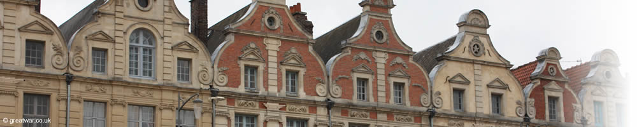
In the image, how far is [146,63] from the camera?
50406 millimetres

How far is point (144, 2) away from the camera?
5097cm

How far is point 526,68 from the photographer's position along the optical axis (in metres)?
62.5

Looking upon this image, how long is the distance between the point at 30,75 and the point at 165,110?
5.23m

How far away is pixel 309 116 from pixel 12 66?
11807 millimetres

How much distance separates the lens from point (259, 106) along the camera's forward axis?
5228 centimetres

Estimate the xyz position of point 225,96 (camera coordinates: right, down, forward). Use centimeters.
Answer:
(-338, 119, 5141)

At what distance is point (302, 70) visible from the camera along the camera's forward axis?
53.8 m

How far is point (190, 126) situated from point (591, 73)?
20.2 meters

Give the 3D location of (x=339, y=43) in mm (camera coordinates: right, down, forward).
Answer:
(849, -799, 56438)

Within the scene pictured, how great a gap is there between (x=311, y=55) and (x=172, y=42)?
5894 millimetres

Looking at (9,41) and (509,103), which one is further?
(509,103)

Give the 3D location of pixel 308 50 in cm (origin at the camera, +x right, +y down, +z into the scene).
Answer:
(-38, -50, 5416)

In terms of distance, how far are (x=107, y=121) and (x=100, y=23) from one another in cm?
346

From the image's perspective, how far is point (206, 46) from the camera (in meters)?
52.6

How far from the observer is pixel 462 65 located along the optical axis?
57.9 meters

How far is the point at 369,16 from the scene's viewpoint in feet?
183

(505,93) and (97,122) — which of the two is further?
(505,93)

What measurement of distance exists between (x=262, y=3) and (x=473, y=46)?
997 centimetres

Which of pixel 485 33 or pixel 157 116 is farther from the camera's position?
pixel 485 33

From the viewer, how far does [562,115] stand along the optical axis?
199ft
